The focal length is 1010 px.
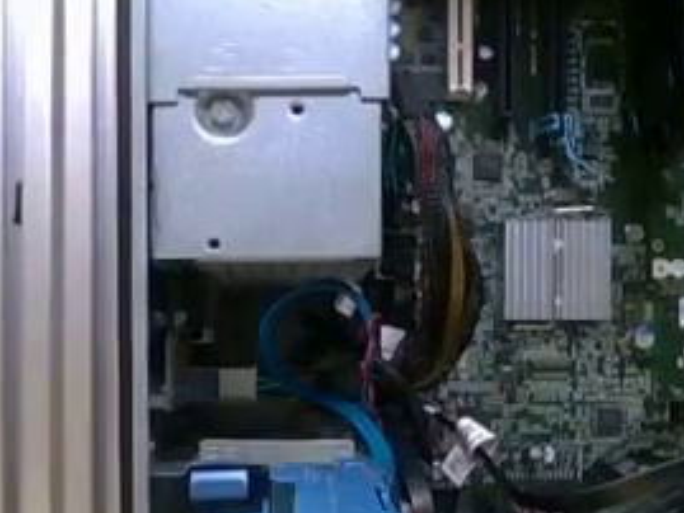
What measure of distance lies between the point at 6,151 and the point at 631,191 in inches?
10.54

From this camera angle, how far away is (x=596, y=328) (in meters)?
0.426

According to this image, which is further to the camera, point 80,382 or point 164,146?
point 80,382

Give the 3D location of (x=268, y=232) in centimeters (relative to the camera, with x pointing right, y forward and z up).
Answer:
(-2.0, 27.6, 0.6)

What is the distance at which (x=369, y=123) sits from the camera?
281 millimetres

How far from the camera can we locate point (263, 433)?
1.080ft

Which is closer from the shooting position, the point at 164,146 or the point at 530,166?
the point at 164,146

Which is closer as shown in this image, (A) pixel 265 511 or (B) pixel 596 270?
(A) pixel 265 511

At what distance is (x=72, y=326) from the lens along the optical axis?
0.433 m

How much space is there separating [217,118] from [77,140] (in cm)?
18.4

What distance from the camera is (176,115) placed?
0.909 feet

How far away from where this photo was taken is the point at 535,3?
0.434 metres

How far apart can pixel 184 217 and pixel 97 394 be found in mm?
185

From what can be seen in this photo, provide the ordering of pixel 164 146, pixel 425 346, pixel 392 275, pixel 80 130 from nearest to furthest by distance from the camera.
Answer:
pixel 164 146, pixel 425 346, pixel 392 275, pixel 80 130

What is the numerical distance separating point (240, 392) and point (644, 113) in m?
0.189

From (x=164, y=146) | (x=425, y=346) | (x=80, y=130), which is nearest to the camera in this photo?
(x=164, y=146)

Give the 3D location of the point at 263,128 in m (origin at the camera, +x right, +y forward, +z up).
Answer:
(-0.022, 0.279, 0.034)

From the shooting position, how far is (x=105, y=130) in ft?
1.467

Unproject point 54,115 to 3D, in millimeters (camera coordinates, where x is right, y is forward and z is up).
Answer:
(-126, 444, 61)

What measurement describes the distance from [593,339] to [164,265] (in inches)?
8.30

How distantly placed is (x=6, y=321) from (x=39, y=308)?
16mm

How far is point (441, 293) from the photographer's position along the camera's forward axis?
1.149 ft

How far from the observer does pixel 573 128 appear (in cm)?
43.0
